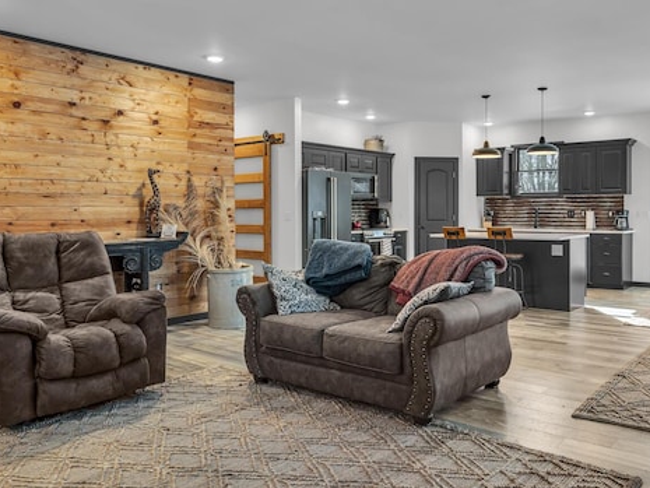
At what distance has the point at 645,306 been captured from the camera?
7033mm

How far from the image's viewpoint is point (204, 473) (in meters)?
2.78

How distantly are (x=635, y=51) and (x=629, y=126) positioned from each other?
3.97 metres

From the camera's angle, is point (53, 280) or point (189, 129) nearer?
point (53, 280)

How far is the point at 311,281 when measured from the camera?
14.6ft

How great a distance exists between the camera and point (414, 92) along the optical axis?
296 inches

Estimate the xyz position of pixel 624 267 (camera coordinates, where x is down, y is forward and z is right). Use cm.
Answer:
(36, 868, 444)

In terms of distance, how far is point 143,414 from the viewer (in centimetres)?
361

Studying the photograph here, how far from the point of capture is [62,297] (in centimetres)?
419

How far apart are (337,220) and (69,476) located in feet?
19.2

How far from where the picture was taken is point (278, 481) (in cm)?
267

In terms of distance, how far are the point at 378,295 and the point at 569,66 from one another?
3.46 metres

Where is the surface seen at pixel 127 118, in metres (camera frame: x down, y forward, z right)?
(-1.19, 5.84, -1.85)

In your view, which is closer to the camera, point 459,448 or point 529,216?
point 459,448

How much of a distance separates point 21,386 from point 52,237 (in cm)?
128

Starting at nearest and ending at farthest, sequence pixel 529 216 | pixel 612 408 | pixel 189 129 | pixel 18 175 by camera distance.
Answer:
pixel 612 408, pixel 18 175, pixel 189 129, pixel 529 216

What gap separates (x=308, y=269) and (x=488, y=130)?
6.87 meters

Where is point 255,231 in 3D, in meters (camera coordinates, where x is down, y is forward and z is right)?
(-0.17, 8.18, -0.92)

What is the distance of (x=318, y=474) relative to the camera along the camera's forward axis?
2728mm

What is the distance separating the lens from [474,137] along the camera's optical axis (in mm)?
10227

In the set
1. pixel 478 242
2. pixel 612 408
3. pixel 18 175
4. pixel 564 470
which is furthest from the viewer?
pixel 478 242

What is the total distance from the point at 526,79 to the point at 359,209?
389 centimetres

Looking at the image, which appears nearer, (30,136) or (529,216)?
(30,136)
